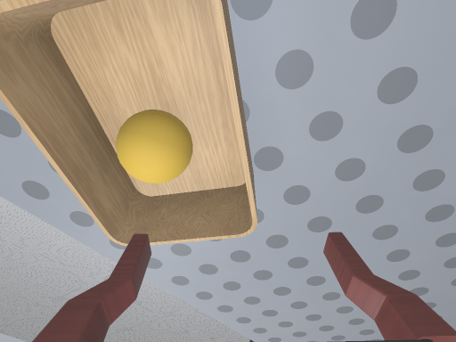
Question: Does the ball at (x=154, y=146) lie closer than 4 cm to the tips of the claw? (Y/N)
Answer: N

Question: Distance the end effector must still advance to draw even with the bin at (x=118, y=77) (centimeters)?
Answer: 10.0 cm

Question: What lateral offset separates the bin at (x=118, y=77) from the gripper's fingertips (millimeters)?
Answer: 87 mm to the left

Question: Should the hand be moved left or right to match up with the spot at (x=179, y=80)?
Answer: Left

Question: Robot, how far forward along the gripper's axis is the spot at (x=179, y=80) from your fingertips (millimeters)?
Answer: 97 mm

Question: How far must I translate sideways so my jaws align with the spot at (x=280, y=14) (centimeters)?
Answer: 3.2 cm to the right

